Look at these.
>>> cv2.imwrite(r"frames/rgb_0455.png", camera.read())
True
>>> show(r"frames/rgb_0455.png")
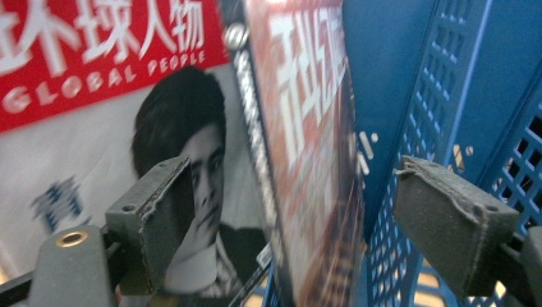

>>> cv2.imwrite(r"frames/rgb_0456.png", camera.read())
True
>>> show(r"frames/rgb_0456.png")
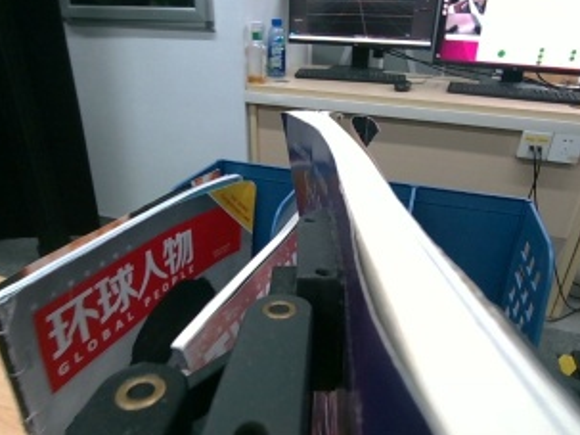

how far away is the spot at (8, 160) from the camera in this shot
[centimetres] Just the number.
157
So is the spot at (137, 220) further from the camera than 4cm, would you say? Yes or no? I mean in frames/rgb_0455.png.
Yes.
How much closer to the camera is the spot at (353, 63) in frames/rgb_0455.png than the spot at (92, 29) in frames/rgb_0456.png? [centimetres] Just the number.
134
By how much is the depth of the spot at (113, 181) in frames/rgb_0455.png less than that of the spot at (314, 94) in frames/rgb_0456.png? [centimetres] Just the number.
128
